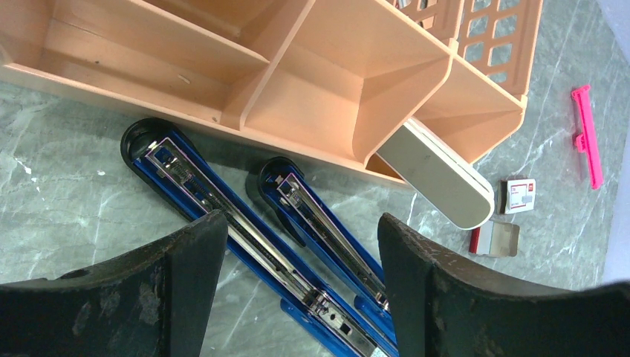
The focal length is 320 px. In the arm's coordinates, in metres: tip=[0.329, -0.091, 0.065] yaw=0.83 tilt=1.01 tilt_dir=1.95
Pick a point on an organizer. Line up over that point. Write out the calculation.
Organizer: at (300, 77)
Going straight down, the gripper lands at: (250, 206)
Gap right in the picture ≈ 0.017 m
Gap up in the picture ≈ 0.074 m
Picture right, in the arm's axes = (cos(yaw), sin(yaw)) = (cos(0.83), sin(0.83)) = (0.675, 0.738)
Picture up, in the arm's axes = (-sin(yaw), cos(yaw)) = (-0.738, 0.675)
Move = gap right × picture right + gap up × picture up = 0.017 × (0.675, 0.738) + 0.074 × (-0.738, 0.675) = (-0.043, 0.062) m
Target = tip + move = (0.329, -0.091) + (-0.043, 0.062) = (0.286, -0.029) m
Distance to move = √((-0.043)² + 0.062²) = 0.075 m
Lined up before moving (within 0.02 m)? 0.075 ≥ 0.02, so no
